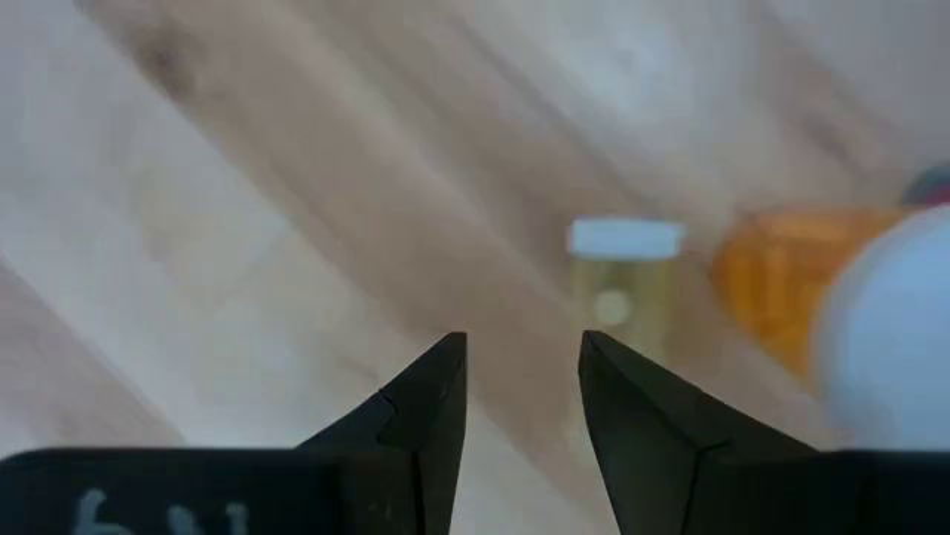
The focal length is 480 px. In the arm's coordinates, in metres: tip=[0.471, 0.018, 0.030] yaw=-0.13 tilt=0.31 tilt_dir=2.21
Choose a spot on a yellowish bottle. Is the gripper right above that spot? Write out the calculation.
Yellowish bottle: at (624, 275)
Where the gripper would land: (538, 320)
Error right in the image ≈ 0.022 m
Error up in the image ≈ 0.014 m
Image right, in the arm's axes = (cos(yaw), sin(yaw)) = (cos(-0.13), sin(-0.13)) = (0.992, -0.130)
Image up, in the arm's axes = (-sin(yaw), cos(yaw)) = (0.130, 0.992)
Move = error right × image right + error up × image up = 0.022 × (0.992, -0.130) + 0.014 × (0.130, 0.992) = (0.024, 0.011) m
New position = tip + move = (0.471, 0.018) + (0.024, 0.011) = (0.495, 0.029) m
Distance to move = √(0.024² + 0.011²) = 0.026 m
Lined up (within 0.02 m)? 0.026 ≥ 0.02, so no
